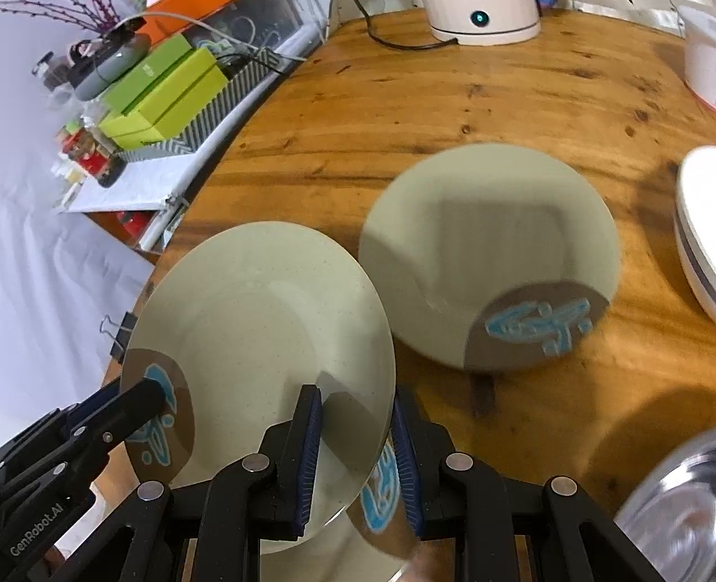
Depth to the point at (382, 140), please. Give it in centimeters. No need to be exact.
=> Around 27 centimeters.
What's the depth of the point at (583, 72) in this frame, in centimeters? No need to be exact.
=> Around 24 centimeters.
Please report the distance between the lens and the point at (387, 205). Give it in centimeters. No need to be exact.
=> Around 21 centimeters.
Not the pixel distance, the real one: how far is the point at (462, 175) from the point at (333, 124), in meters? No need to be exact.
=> Around 0.16 meters.
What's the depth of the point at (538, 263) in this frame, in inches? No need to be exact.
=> Around 7 inches.
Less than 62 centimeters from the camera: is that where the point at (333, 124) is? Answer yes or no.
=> Yes.
